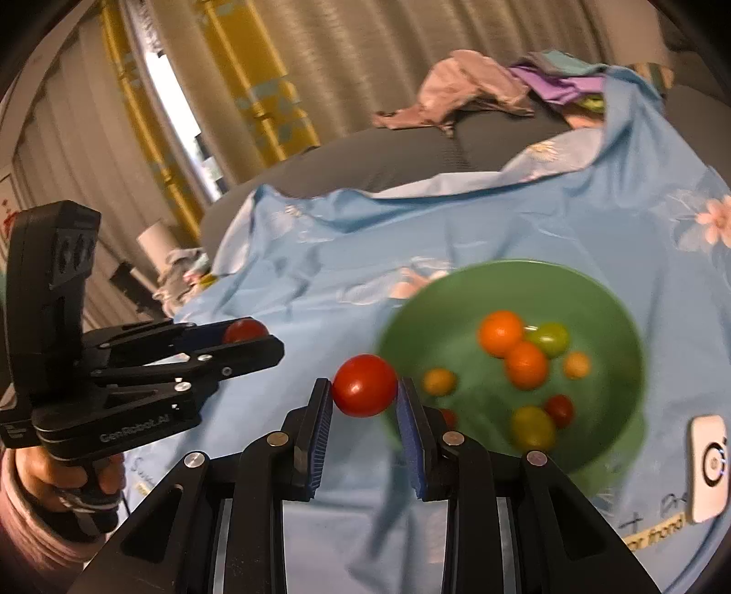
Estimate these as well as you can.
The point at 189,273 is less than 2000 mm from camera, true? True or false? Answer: true
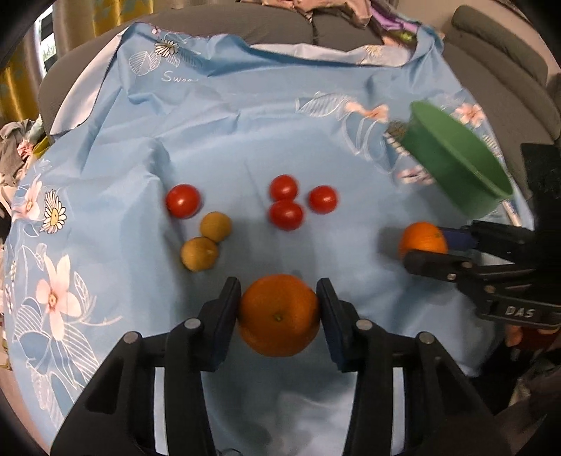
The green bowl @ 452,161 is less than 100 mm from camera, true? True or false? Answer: false
